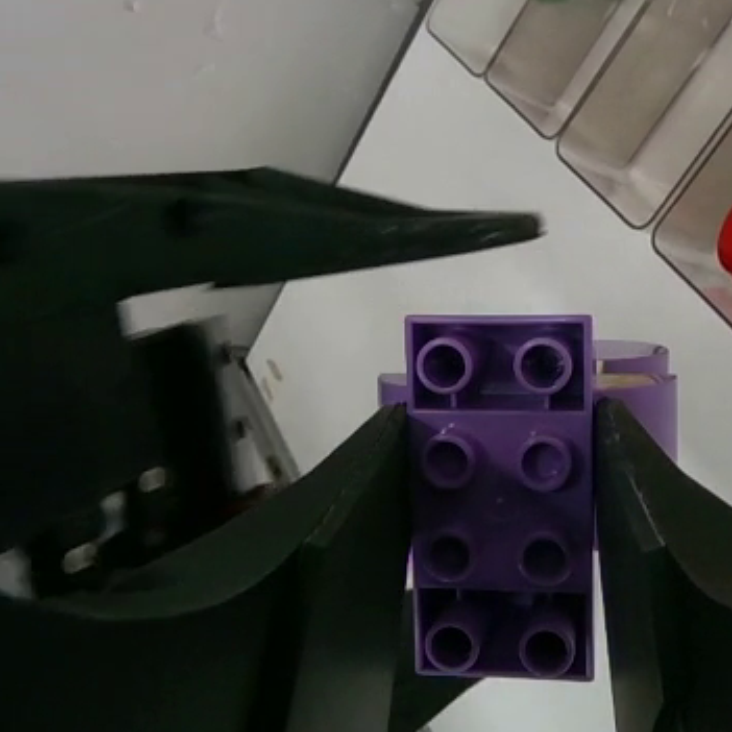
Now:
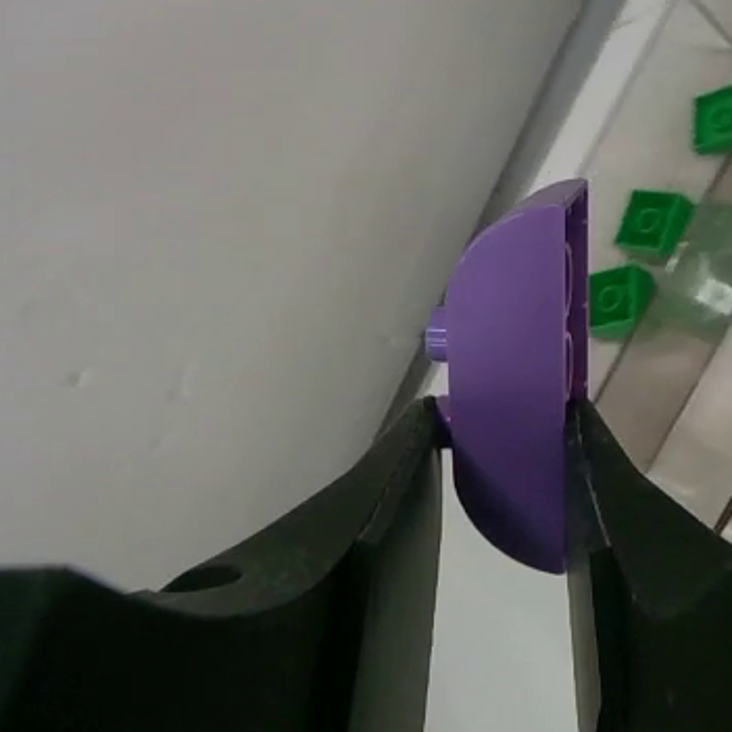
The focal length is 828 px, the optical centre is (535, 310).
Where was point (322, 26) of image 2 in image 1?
out of view
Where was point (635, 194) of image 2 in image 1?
out of view
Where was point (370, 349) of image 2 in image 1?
[374, 9]
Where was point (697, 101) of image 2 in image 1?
out of view
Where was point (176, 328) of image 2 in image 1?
out of view
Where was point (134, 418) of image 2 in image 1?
[179, 46]
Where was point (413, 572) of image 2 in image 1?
on the gripper
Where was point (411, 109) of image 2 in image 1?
out of view
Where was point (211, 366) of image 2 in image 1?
[239, 9]
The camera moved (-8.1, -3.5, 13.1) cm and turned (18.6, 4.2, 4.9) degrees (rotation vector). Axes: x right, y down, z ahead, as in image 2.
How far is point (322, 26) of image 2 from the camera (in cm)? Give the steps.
Match in image 1: out of view, so can't triangulate
Depth by eye ≈ 49.9 cm
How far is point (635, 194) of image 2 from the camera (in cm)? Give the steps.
Match in image 1: out of view, so can't triangulate
Depth by eye ≈ 41.5 cm
